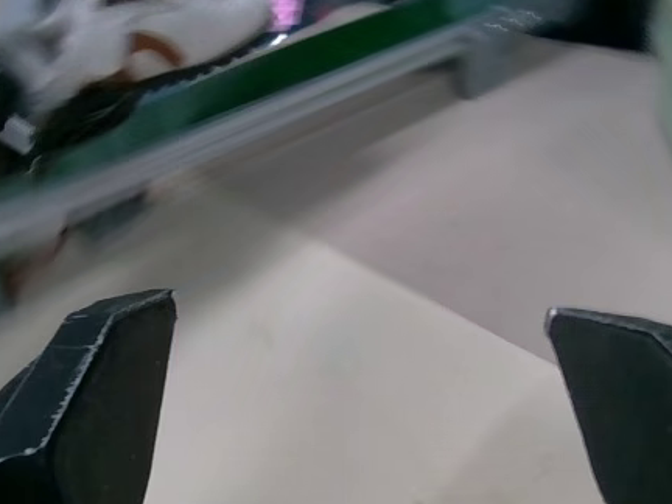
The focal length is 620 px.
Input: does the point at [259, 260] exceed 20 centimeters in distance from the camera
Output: Yes.
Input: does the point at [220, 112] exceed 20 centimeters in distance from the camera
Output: Yes.
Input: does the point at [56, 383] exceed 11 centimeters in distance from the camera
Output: No.
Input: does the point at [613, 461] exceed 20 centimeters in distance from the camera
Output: No.
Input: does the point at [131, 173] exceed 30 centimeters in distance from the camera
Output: Yes.
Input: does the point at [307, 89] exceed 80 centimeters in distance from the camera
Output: No.
